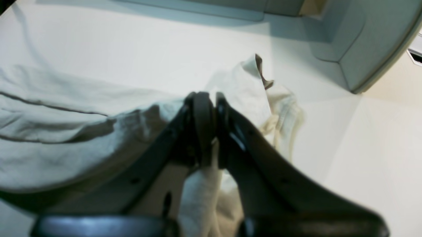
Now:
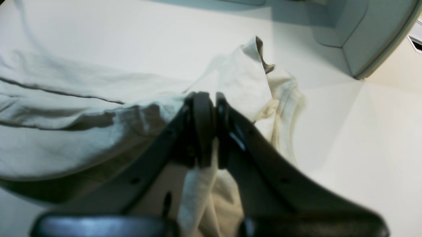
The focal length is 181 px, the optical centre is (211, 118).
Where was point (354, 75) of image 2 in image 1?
[352, 90]
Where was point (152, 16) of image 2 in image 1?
[154, 32]
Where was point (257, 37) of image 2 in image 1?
[256, 55]
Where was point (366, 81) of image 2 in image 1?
[364, 96]
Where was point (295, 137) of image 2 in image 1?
[295, 153]
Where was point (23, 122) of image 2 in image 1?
[26, 137]
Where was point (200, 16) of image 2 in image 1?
[201, 32]
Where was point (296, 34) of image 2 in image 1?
[294, 49]
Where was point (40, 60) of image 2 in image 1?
[44, 75]
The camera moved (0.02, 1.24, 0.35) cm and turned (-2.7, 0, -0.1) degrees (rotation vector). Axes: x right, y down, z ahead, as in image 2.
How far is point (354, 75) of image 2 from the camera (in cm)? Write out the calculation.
Match in image 1: (352, 90)
Lens distortion: small
Without the rotation = (352, 90) rotated by (2.7, 0, 0.1) degrees = (353, 81)
Disparity in y = 81 − 75 = 6 px, too small to triangulate
Depth ≈ 37.6 cm
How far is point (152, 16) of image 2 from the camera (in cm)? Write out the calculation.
Match in image 1: (154, 32)
Lens distortion: small
Without the rotation = (154, 32) rotated by (2.7, 0, 0.1) degrees = (153, 21)
Disparity in y = 21 − 16 = 5 px, too small to triangulate
Depth ≈ 45.8 cm
